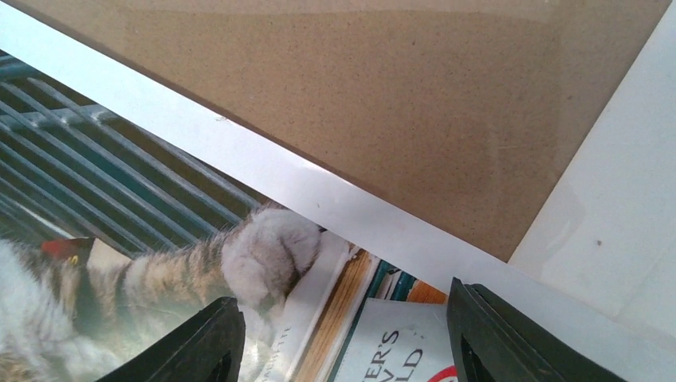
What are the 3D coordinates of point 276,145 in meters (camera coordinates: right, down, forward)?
(-0.019, -0.015, 0.105)

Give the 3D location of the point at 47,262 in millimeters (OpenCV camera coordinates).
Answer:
(-112, 26, 129)

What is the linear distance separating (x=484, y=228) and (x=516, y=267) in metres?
0.014

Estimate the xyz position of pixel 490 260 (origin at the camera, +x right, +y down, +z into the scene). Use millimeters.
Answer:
(42, 19, 96)

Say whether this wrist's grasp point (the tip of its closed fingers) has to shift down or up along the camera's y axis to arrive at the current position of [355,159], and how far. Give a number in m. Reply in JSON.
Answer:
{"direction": "up", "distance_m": 0.044}

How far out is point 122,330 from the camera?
0.124 meters

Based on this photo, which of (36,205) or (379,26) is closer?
(379,26)

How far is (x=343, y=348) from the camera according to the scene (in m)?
0.107

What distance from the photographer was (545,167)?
9.1cm

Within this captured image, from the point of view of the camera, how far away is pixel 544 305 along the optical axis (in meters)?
0.094

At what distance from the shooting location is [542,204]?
9.2 cm

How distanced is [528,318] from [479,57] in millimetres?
66

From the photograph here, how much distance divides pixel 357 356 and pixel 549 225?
0.068m

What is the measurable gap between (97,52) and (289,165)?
79 mm

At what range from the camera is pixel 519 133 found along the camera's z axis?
0.091 meters

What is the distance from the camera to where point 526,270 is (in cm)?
9.4

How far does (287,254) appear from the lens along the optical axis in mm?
109

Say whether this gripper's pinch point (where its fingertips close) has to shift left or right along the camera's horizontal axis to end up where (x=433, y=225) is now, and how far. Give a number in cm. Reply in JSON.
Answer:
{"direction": "right", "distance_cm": 2.5}

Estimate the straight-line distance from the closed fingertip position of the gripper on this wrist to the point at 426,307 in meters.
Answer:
0.025

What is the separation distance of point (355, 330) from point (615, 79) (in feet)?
0.324

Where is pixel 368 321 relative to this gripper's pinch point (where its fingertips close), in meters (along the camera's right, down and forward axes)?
(0.007, 0.006, 0.010)

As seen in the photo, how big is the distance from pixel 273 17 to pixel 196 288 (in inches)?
3.60

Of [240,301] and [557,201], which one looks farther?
[240,301]

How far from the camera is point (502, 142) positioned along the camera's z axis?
0.092m

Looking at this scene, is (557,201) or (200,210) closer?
(557,201)
